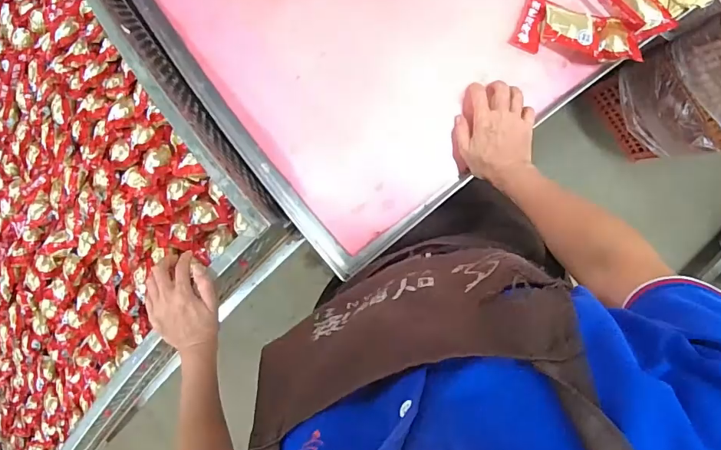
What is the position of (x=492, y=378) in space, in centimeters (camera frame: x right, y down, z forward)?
(6.0, 7.3, 20.7)

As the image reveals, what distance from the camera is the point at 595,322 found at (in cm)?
21.8

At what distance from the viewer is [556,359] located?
20.0 cm

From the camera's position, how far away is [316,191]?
68.2cm

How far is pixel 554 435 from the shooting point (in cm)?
16.8

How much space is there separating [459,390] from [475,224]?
0.452 metres

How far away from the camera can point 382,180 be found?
673 mm

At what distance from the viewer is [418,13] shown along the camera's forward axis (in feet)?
2.161

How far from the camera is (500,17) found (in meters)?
0.645

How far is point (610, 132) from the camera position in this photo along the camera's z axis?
1341 millimetres

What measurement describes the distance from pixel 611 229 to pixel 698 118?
834 mm

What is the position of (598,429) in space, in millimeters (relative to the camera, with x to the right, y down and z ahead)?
(92, 83, 158)

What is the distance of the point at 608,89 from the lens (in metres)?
1.213

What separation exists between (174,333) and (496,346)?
1.587 feet

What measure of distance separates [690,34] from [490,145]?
599 mm

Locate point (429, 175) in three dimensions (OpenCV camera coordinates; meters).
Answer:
(0.097, -0.071, 0.669)

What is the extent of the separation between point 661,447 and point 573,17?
0.646 m
